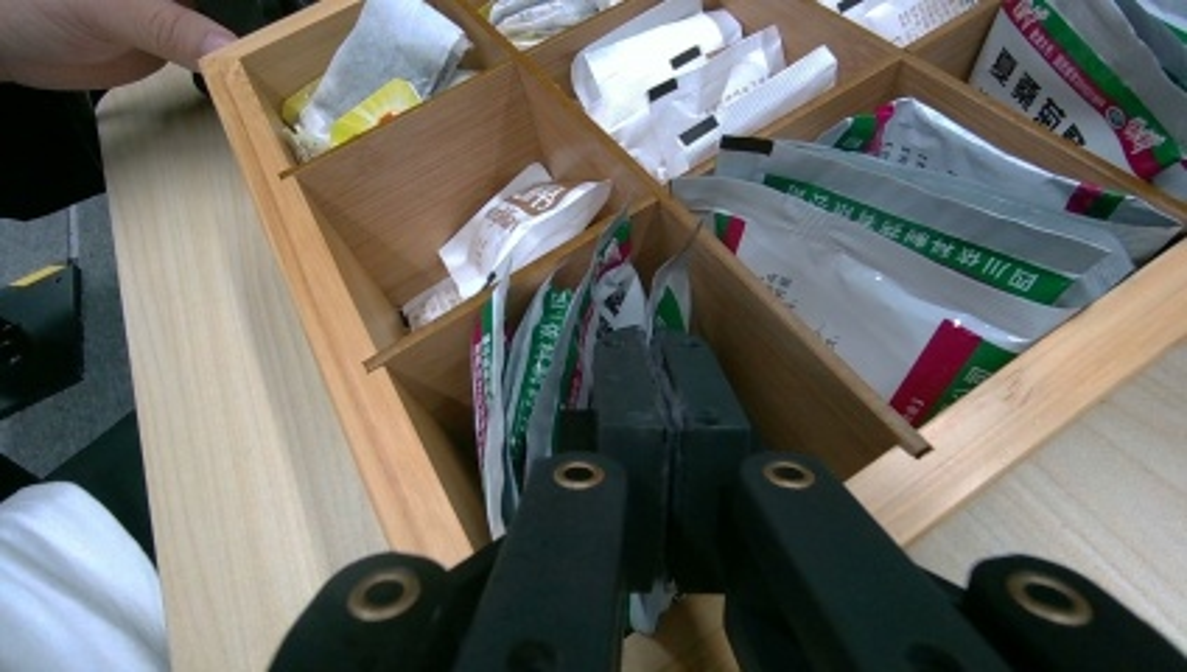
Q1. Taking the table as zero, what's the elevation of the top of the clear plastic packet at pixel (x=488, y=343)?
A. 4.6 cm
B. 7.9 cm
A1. B. 7.9 cm

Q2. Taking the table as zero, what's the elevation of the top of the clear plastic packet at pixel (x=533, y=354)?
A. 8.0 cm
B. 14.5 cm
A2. A. 8.0 cm

